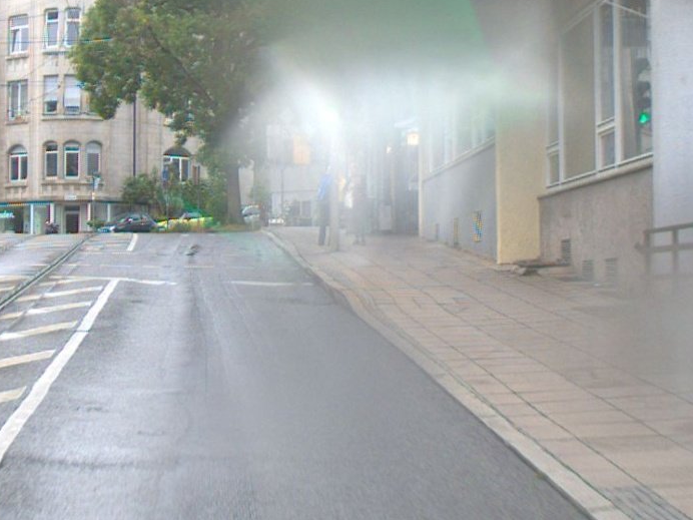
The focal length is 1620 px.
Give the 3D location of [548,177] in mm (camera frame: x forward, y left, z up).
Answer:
(25744, -3171, 1251)

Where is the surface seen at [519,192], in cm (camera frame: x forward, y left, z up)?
(2571, -271, 101)

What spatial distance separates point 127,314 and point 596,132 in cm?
1075

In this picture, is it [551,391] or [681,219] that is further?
[681,219]

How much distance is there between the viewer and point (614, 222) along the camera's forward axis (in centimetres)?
2119

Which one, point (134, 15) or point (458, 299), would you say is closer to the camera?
point (458, 299)

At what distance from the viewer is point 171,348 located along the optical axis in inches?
547

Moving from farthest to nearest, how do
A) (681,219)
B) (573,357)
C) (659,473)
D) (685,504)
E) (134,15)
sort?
(134,15), (681,219), (573,357), (659,473), (685,504)

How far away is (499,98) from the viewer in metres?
25.8

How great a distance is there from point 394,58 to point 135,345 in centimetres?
2364

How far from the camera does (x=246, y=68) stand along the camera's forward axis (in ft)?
225

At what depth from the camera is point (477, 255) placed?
1090 inches

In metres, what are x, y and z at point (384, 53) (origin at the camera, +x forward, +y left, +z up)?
(36.95, -0.86, 4.50)

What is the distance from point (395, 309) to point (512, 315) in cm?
165

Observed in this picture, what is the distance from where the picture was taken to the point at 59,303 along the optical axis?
1814cm

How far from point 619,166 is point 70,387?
1154cm

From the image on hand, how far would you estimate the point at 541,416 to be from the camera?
10241 mm

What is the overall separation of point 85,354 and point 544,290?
851 cm

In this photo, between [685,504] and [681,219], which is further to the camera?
[681,219]

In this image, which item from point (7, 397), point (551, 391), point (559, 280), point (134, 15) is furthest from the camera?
point (134, 15)

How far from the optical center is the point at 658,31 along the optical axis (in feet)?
61.2

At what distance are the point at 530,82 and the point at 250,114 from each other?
142 feet

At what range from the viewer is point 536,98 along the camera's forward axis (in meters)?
25.8
